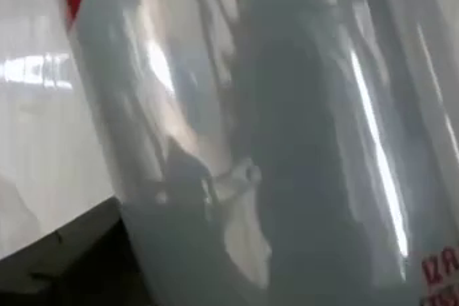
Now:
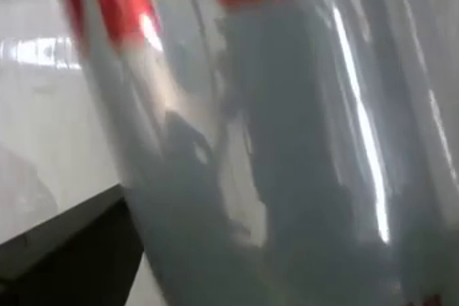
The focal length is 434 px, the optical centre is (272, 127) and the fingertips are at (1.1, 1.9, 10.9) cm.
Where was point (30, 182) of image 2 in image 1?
[9, 203]
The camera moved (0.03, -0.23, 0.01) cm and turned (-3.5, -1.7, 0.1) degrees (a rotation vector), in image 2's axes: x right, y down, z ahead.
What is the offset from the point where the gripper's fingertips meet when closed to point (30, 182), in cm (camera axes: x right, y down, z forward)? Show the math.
Match in image 1: (9, 203)
Lens distortion: small
Corrected for the turn = (9, 203) rotated by (3.5, 1.7, -0.1) degrees = (29, 175)
Shift in y = 175 − 182 = -7 px, too small to triangulate
Depth by eye ≈ 15.4 cm
Right of the camera = (x − centre x) × depth ÷ focal length = (30 − 272) × 15.4 ÷ 434 = -8.6 cm
Down from the camera = (y − centre y) × depth ÷ focal length = (182 − 127) × 15.4 ÷ 434 = 2.0 cm
From the fingertips = (right, down, depth) − fingertips = (-8.6, 2.0, 15.4) − (1.1, 1.9, 10.9) = (-9.7, 0.1, 4.5) cm
Between the fingers? no
